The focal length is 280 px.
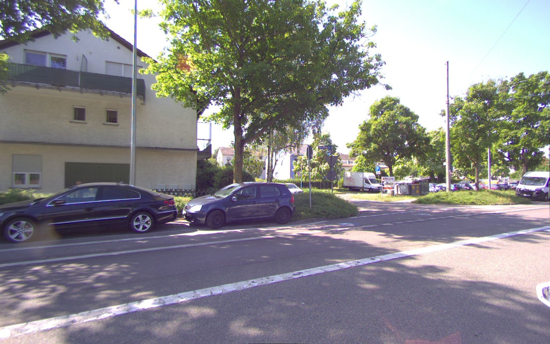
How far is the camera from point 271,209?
10282 mm

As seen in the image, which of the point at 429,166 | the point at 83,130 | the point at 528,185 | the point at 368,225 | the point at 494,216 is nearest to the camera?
the point at 368,225

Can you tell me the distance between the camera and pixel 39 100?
1532cm

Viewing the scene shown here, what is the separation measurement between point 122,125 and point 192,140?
408cm

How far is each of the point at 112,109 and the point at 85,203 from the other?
13.1 m

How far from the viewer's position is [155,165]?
57.5 feet

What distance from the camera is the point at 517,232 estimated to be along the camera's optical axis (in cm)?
778

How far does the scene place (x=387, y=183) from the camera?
87.7 ft

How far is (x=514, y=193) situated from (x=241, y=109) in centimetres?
2381

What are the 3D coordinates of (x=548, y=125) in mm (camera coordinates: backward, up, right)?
(-25009, 4179, 24071)

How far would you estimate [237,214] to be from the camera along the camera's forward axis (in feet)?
31.6

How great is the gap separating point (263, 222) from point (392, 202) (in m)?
12.2

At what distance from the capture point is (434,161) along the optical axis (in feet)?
197

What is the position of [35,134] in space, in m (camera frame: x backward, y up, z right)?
(-15.23, 2.04, -13.04)

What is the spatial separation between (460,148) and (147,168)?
23326 mm

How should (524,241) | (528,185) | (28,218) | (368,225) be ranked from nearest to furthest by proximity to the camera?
(524,241)
(28,218)
(368,225)
(528,185)

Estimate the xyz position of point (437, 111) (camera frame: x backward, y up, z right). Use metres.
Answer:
(-25.33, 5.35, 14.43)

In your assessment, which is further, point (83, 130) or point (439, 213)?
point (83, 130)

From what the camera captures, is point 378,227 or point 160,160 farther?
point 160,160

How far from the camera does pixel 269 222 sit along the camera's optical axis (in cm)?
1045

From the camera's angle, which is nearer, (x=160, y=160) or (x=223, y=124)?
(x=223, y=124)

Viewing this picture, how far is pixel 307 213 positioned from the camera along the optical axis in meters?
11.6

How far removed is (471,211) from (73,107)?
21.9 meters
